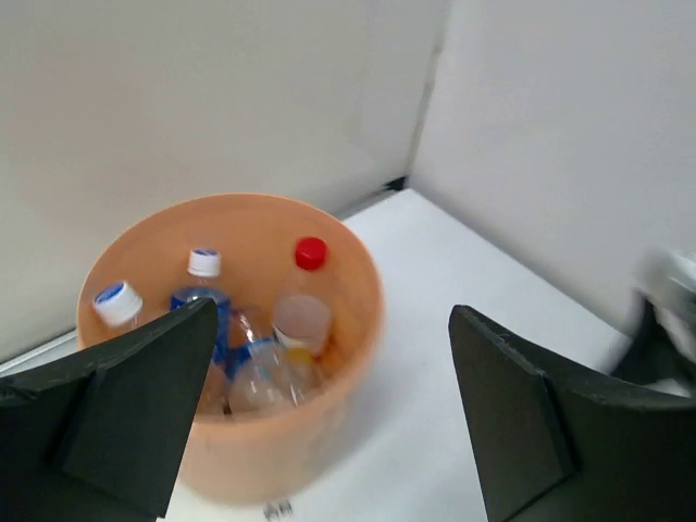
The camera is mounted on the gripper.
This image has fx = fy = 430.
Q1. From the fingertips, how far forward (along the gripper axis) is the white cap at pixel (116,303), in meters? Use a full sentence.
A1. In the pointing direction, the distance still to close between the jaws and the white cap at pixel (116,303) is 0.092 meters.

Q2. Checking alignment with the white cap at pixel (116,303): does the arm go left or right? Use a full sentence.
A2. In the photo, the white cap at pixel (116,303) is found to the left of the gripper.

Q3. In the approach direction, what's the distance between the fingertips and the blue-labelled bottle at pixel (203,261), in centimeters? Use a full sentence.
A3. Counting only the direction the gripper points, the blue-labelled bottle at pixel (203,261) is ahead of the jaw tips by 19.1 centimeters.

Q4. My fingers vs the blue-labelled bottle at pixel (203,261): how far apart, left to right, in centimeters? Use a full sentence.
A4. Laterally, the blue-labelled bottle at pixel (203,261) lies away from the gripper tips by 14.0 centimeters to the left.

